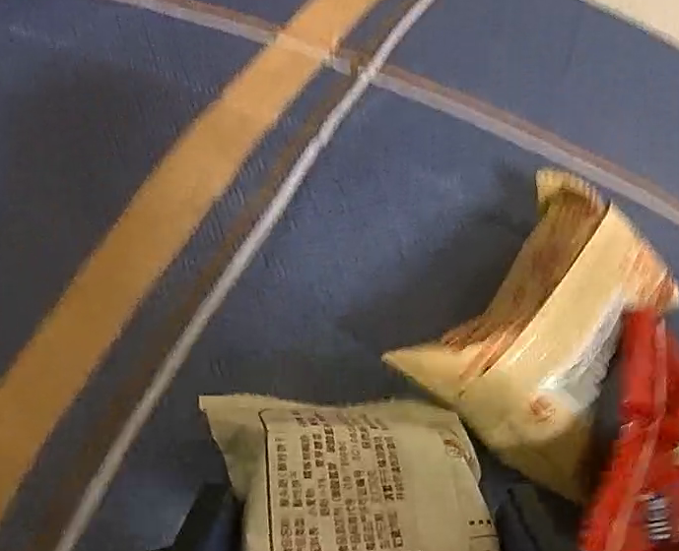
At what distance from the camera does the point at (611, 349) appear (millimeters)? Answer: 149 mm
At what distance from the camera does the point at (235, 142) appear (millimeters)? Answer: 216 mm
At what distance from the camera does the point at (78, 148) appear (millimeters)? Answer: 209 mm
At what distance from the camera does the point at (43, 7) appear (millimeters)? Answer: 256 mm
